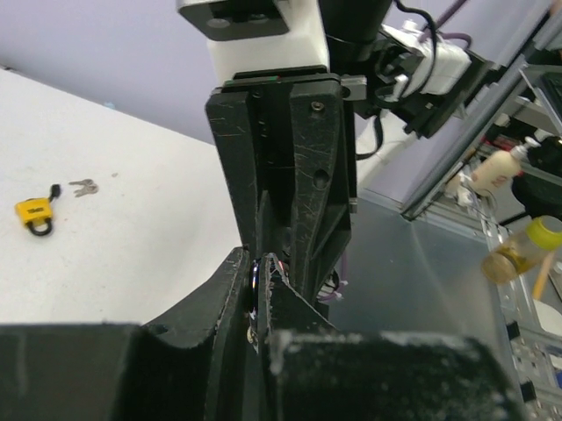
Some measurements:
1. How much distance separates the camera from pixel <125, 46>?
31 in.
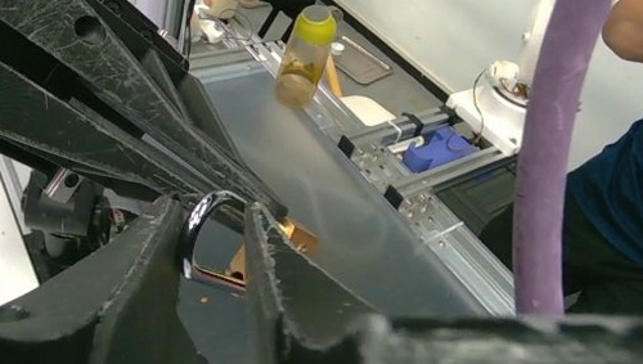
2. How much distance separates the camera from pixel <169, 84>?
7 in.
